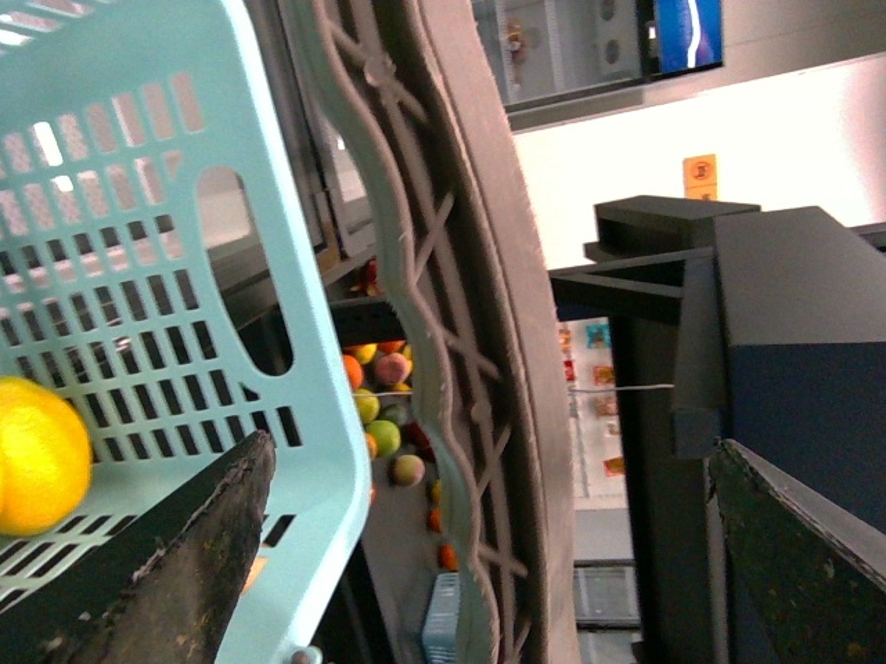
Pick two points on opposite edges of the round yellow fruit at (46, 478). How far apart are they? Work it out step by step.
Real size: about 7.2 cm
Edges: (46, 389), (46, 530)
Size in pixels = 530 - 389 = 141 px
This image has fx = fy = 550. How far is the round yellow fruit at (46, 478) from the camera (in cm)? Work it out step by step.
Depth = focal length * real size / size in pixels = 550 * 7.2 / 141 = 28.1 cm
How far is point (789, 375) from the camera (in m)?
0.273
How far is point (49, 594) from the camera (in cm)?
6.2
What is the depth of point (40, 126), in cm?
27.5
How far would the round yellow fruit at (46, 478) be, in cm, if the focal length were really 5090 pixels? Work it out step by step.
Depth = focal length * real size / size in pixels = 5090 * 7.2 / 141 = 259.9 cm
